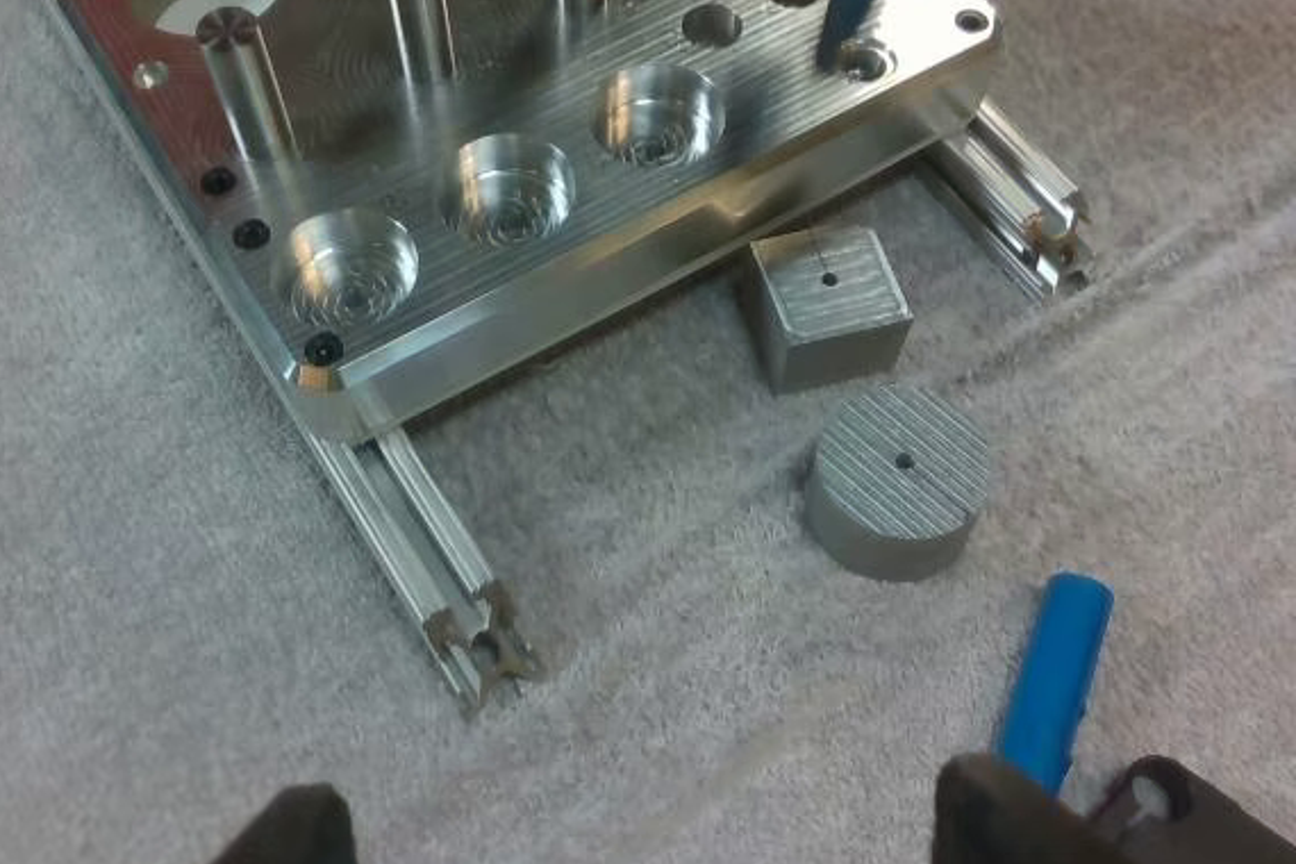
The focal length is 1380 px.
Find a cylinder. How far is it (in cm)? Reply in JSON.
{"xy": [233, 42], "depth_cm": 36.7}
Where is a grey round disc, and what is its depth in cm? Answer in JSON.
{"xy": [899, 471], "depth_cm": 38.5}
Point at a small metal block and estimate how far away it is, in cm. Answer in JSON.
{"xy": [828, 312], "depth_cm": 41.0}
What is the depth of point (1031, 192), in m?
0.441
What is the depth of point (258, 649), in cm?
39.2
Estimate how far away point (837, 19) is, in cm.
42.7
